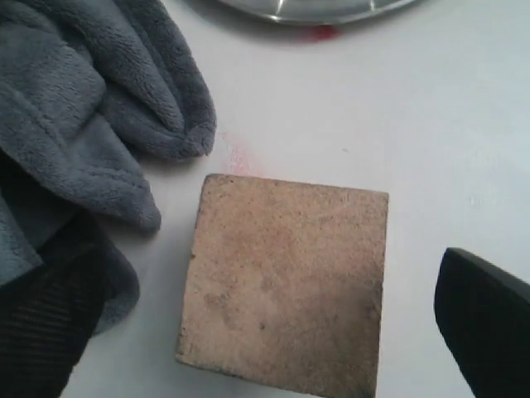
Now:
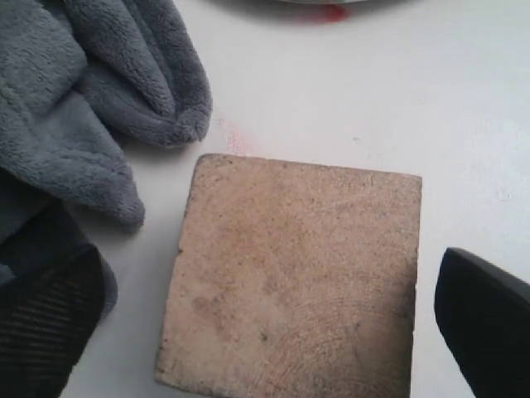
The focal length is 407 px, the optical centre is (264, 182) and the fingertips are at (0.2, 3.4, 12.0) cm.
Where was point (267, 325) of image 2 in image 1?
[264, 316]
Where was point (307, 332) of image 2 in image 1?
[296, 321]
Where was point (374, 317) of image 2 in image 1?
[349, 310]
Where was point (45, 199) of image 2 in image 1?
[76, 209]
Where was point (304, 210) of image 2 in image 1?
[293, 221]
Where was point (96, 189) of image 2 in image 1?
[120, 201]
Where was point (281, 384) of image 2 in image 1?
[276, 363]
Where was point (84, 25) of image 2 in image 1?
[102, 55]
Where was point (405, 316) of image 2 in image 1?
[373, 309]
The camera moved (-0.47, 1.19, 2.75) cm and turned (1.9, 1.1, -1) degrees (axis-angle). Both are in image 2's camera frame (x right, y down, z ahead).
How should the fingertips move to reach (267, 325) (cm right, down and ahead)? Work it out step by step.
Match in image 1: (264, 316)
Lens distortion: small
Without the rotation = (264, 316) rotated by (-1.9, -1.1, 1) degrees = (254, 331)
Parallax in x = 254 - 267 = -13 px
Pixels from centre = 254 - 264 = -10 px
Depth = (focal length * move right - pixels from centre * move ahead) / parallax = (407 * (-0.47) - (-10) * 2.75) / (-13) = (-191.29 - (-27.5)) / (-13) = -163.79 / (-13) = 12.6 cm
Right of the camera = (x - centre x) * depth / focal length = (267 - 264) * 12.6 / 407 = 0.1 cm
Down from the camera = (y - centre y) * depth / focal length = (325 - 182) * 12.6 / 407 = 4.4 cm
Offset = (right, down, depth) - fingertips = (0.1, 4.4, 12.6) - (0.2, 3.4, 12.0) = (-0.1, 1.0, 0.6) cm
Between the fingers? maybe
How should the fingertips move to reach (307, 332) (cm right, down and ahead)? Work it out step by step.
Match in image 1: (296, 321)
Lens distortion: small
Without the rotation = (296, 321) rotated by (-1.9, -1.1, 1) degrees = (286, 337)
Parallax in x = 286 - 307 = -21 px
Pixels from centre = 286 - 264 = 22 px
Depth = (focal length * move right - pixels from centre * move ahead) / parallax = (407 * (-0.47) - 22 * 2.75) / (-21) = (-191.29 - 60.5) / (-21) = -251.79 / (-21) = 12.0 cm
Right of the camera = (x - centre x) * depth / focal length = (307 - 264) * 12.0 / 407 = 1.3 cm
Down from the camera = (y - centre y) * depth / focal length = (332 - 182) * 12.0 / 407 = 4.4 cm
Offset = (right, down, depth) - fingertips = (1.3, 4.4, 12.0) - (0.2, 3.4, 12.0) = (1.1, 1.0, 0.0) cm
Between the fingers? yes
